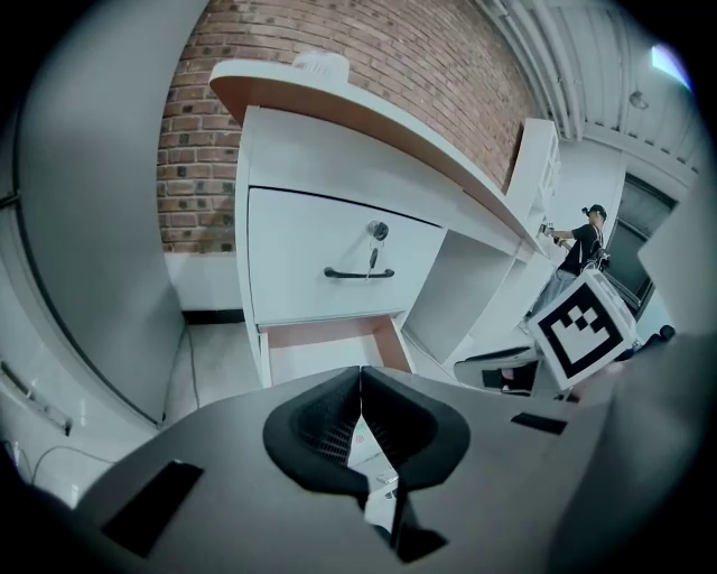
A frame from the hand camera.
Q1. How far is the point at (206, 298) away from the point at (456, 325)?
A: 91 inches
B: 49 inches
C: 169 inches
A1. B

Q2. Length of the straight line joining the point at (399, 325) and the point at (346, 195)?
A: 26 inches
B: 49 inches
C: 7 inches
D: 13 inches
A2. D

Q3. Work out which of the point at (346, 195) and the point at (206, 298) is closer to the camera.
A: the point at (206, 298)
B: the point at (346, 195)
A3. B

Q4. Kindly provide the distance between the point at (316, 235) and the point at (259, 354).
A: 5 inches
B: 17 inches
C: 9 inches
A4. C

